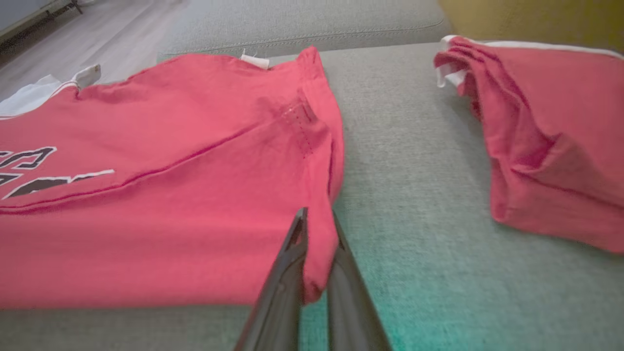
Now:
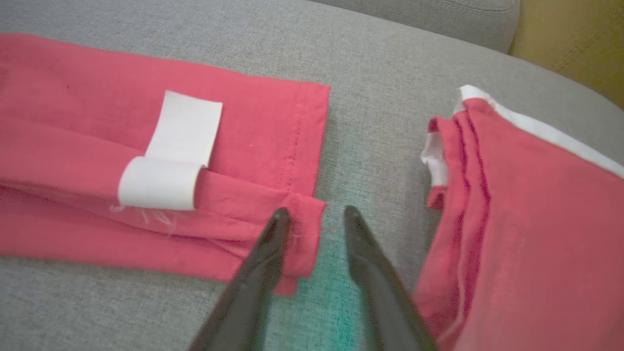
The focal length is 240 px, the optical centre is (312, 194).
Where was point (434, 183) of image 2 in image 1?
[457, 85]
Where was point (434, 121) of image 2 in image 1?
[437, 57]
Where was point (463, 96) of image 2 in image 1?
[447, 40]
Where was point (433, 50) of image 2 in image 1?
[406, 48]
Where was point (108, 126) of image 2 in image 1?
[222, 127]
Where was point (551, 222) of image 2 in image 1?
[541, 64]
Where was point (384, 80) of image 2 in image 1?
[386, 67]
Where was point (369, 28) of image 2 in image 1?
[357, 50]
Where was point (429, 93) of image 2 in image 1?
[420, 65]
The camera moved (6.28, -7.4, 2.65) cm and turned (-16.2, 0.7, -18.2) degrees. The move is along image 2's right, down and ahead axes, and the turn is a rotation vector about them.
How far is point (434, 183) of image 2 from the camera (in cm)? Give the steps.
Same point in image 1: (457, 85)
Lens distortion: small
Corrected for the turn = (457, 85) rotated by (16.2, -0.7, 18.2) degrees = (518, 55)
Disparity in y = 55 - 183 = -128 px
Pixels from centre = 55 - 194 = -139 px
Depth = (focal length × move down - pixels from centre × move ahead) / disparity = (240 × (-7.4) - (-139) × 2.65) / (-128) = (-1776 - (-368.35)) / (-128) = -1407.65 / (-128) = 11.0 cm
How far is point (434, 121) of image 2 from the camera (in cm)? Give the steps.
Same point in image 1: (437, 57)
Lens distortion: small
Corrected for the turn = (437, 57) rotated by (16.2, -0.7, 18.2) degrees = (515, 11)
Disparity in y = 11 - 121 = -110 px
Pixels from centre = 11 - 194 = -183 px
Depth = (focal length × move down - pixels from centre × move ahead) / disparity = (240 × (-7.4) - (-183) × 2.65) / (-110) = (-1776 - (-484.95)) / (-110) = -1291.05 / (-110) = 11.7 cm
